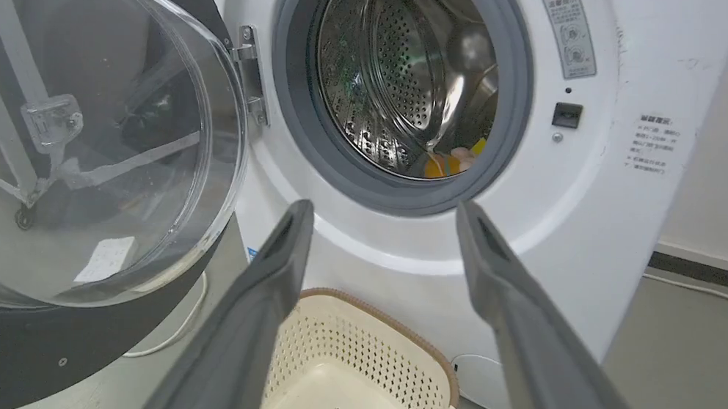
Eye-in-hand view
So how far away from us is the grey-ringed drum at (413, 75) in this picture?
76.9 centimetres.
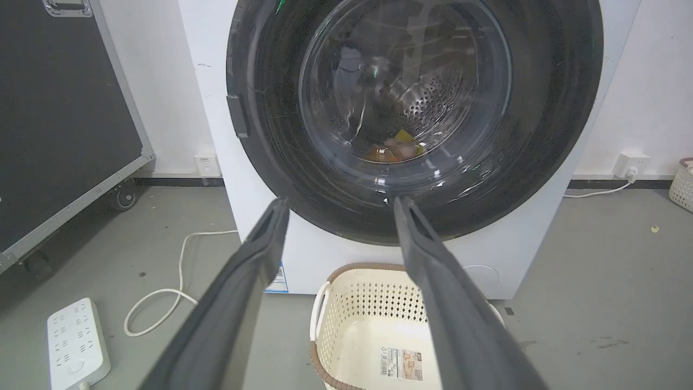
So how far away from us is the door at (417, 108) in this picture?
43.4 centimetres.
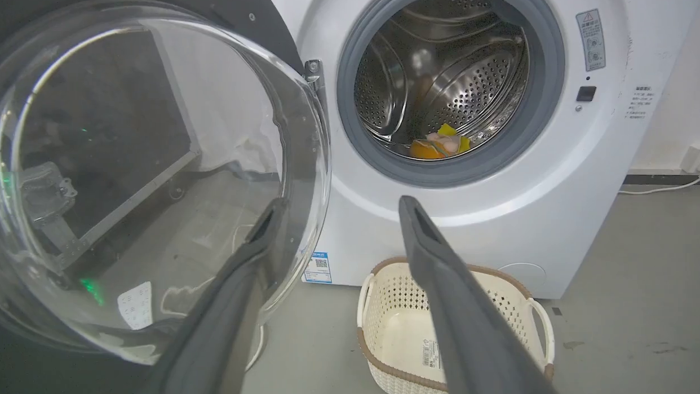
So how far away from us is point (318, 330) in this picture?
63.2 centimetres.
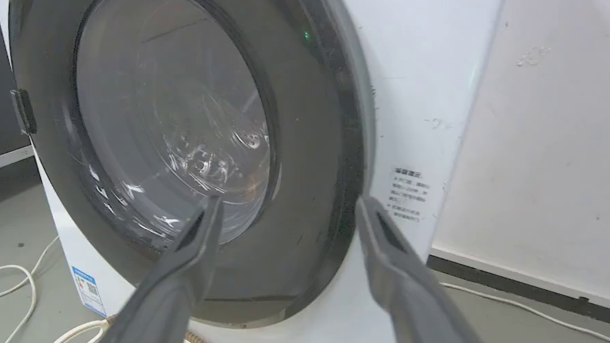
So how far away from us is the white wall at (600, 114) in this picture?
65.3 centimetres.
